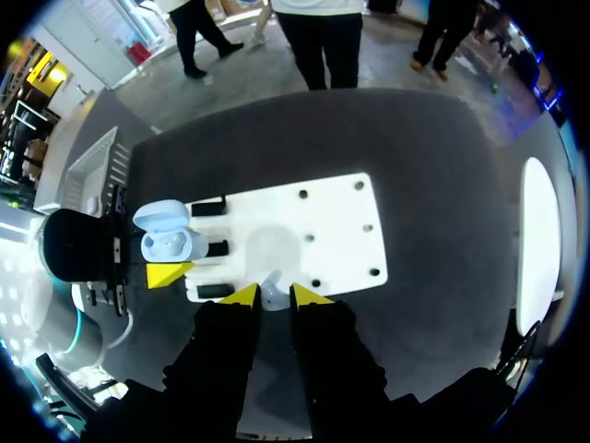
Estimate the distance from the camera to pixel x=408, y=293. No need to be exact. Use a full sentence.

The camera's distance to pixel x=408, y=293 comes out to 221 mm.

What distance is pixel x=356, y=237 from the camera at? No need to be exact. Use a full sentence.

The distance from the camera to pixel x=356, y=237 is 244 mm.

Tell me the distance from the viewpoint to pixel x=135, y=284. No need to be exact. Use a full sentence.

The camera depth at pixel x=135, y=284 is 284 mm.

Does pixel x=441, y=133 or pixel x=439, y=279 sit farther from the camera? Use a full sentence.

Measured from the camera, the farther of pixel x=441, y=133 and pixel x=439, y=279 is pixel x=441, y=133.

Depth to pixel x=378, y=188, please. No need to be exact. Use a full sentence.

Pixel x=378, y=188 is at a depth of 258 mm.

